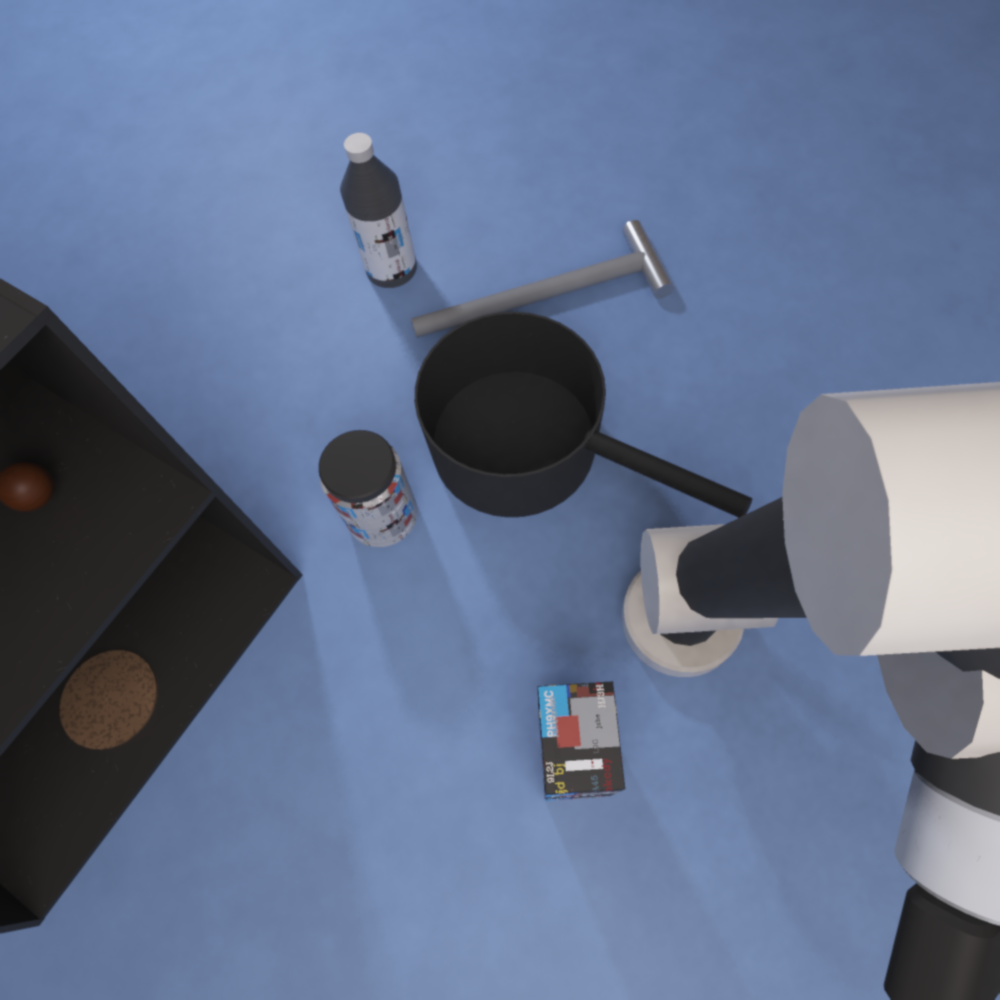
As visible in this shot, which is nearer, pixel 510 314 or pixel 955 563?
pixel 955 563

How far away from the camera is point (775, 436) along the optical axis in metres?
0.879

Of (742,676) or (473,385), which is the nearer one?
(742,676)

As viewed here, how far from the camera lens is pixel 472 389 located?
3.020ft

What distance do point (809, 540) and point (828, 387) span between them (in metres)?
0.688

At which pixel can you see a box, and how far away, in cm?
(580,741), 59.7 cm

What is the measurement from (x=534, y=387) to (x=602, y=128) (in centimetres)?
44.4

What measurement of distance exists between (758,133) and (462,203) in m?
0.431

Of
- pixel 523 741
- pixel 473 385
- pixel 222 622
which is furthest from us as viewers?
pixel 473 385

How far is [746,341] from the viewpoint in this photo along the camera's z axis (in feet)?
3.059

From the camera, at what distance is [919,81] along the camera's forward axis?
1091 millimetres

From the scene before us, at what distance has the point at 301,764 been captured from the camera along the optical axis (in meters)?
0.762

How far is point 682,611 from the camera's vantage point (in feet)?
2.057

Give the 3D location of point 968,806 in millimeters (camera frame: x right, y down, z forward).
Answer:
(204, 133, 329)

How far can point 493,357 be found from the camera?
2.939ft

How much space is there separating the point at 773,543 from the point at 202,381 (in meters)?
0.787

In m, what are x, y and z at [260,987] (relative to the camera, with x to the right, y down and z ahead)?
(-0.217, 0.442, 0.687)

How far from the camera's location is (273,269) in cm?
101.5

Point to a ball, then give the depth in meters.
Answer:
(25, 486), 0.590 meters
